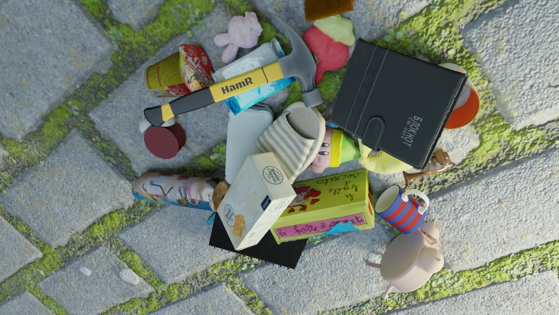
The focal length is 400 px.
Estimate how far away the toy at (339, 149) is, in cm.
81.1
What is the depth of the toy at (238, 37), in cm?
74.5
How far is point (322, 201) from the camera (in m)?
0.819
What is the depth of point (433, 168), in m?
0.778
